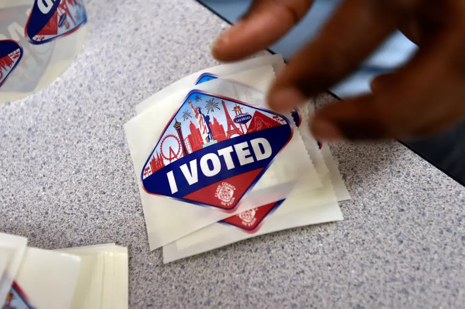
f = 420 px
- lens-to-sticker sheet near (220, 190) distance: 14.2 cm
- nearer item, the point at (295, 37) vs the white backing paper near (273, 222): The white backing paper near (273, 222)
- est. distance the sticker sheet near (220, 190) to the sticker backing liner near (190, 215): 1.3 cm
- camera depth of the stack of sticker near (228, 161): 14.4 cm
